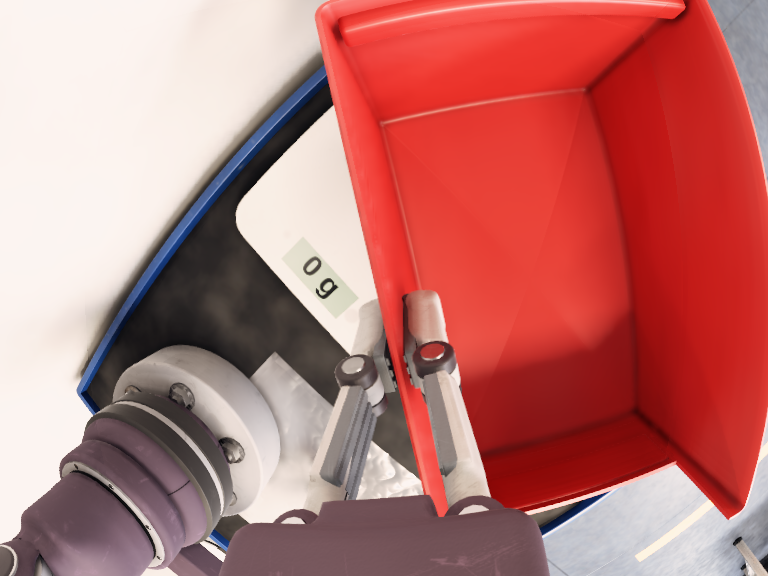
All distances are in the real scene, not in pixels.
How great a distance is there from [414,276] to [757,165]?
185 mm

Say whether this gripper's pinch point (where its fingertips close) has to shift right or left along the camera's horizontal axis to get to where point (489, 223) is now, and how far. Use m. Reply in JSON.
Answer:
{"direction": "right", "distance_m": 0.056}

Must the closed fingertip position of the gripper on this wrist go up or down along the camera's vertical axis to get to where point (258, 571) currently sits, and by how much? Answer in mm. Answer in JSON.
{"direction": "down", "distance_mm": 28}

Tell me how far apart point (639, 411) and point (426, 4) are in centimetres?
26.9

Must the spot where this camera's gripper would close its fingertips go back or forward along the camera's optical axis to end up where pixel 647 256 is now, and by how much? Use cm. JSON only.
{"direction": "forward", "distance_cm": 5.5}

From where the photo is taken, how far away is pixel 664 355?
17.9 centimetres

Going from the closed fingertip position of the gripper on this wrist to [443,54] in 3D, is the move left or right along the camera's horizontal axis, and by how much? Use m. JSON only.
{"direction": "right", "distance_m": 0.020}

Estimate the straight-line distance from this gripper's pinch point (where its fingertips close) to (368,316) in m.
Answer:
0.01

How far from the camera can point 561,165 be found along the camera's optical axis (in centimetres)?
20.6

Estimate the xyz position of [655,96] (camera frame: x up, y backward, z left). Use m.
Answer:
(0.093, -0.135, -0.132)

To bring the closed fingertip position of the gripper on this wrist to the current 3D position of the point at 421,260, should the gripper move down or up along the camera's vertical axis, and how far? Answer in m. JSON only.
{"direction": "up", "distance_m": 0.033}

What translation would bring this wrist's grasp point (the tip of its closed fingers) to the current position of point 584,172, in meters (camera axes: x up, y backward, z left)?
(0.088, -0.076, -0.118)

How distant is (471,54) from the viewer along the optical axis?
144 millimetres

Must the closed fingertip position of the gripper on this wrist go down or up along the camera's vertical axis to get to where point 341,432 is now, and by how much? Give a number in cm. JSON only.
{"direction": "down", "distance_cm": 1.8}

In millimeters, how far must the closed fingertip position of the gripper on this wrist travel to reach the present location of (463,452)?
61

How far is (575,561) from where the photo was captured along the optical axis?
1444mm

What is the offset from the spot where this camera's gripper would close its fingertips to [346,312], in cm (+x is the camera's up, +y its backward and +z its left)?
(-0.1, -14.6, 3.3)

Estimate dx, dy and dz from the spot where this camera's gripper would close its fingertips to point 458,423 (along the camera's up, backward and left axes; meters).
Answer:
(-0.013, 0.050, -0.010)

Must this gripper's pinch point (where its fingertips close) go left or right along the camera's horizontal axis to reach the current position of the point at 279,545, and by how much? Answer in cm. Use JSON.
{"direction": "left", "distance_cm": 2.3}

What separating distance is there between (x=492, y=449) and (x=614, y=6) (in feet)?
0.83
